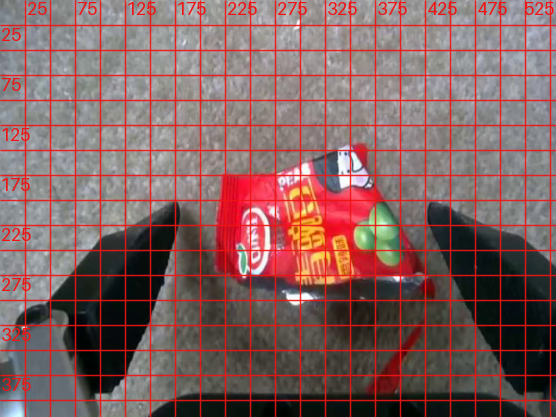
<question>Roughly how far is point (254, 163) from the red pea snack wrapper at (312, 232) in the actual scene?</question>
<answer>Roughly 4.0 centimetres</answer>
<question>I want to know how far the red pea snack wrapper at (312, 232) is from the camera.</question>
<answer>Roughly 10.3 centimetres</answer>
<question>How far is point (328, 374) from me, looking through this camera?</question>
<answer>Roughly 11.4 centimetres</answer>
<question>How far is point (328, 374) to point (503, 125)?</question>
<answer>Roughly 11.8 centimetres</answer>
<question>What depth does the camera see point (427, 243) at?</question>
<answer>Roughly 12.3 centimetres</answer>
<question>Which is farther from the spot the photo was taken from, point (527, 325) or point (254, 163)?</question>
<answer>Point (254, 163)</answer>
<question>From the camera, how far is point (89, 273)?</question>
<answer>Roughly 7.8 centimetres</answer>
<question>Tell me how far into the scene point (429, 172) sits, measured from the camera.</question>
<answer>Roughly 12.8 centimetres</answer>
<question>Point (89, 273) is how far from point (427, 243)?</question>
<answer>Roughly 12.7 centimetres</answer>
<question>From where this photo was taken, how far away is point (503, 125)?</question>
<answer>Roughly 13.1 centimetres</answer>
